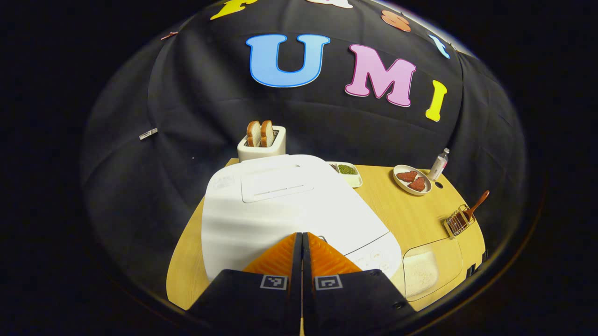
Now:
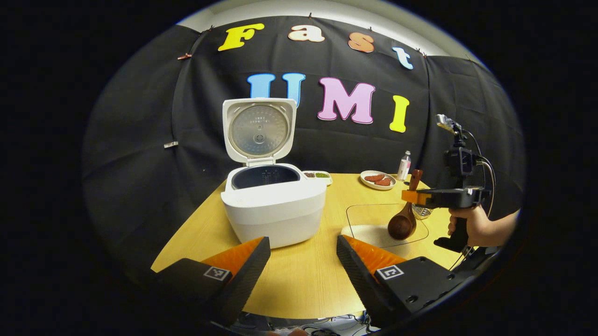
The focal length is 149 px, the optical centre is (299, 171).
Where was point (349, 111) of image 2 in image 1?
[385, 89]
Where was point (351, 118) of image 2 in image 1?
[387, 97]
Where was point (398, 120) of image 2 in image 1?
[434, 107]
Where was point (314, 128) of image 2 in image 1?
[338, 104]
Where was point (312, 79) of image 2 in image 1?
[339, 44]
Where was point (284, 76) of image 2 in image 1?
[300, 37]
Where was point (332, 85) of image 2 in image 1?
[366, 54]
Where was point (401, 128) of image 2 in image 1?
[436, 117]
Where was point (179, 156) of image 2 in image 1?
[160, 145]
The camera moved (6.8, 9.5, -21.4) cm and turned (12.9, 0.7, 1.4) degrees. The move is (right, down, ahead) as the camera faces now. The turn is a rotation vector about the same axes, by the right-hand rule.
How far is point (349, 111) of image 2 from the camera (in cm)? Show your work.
Match in image 1: (385, 89)
Lens distortion: too large to triangulate
Depth: about 77.1 cm
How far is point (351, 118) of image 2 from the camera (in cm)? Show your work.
Match in image 1: (387, 97)
Lens distortion: too large to triangulate
Depth: about 79.0 cm
